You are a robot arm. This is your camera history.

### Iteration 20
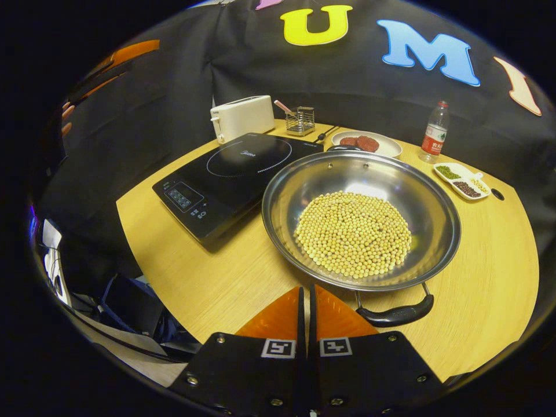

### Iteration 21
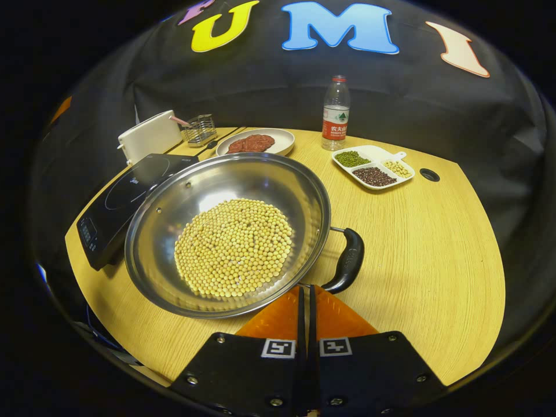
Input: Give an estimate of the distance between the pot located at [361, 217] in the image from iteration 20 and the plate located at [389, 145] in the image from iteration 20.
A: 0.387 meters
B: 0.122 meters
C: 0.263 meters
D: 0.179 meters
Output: A
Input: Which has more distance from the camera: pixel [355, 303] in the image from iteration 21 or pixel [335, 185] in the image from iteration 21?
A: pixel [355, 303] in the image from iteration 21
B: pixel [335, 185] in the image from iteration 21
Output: B
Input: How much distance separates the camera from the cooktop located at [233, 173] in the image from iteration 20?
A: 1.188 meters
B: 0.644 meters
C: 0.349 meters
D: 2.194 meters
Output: C
